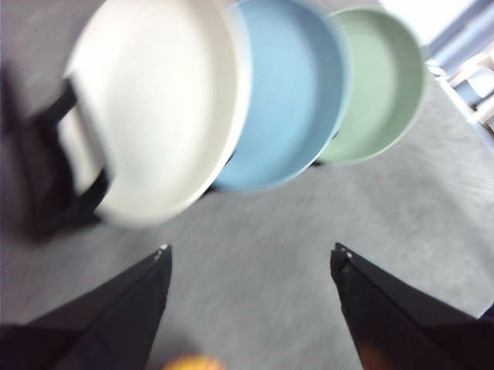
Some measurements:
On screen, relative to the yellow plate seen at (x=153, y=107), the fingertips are lower.
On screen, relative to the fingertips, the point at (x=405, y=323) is lower.
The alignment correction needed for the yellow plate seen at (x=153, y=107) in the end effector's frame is 8.9 cm to the left and 2.7 cm up.
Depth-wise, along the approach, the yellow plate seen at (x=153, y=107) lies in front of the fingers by 20.5 cm.
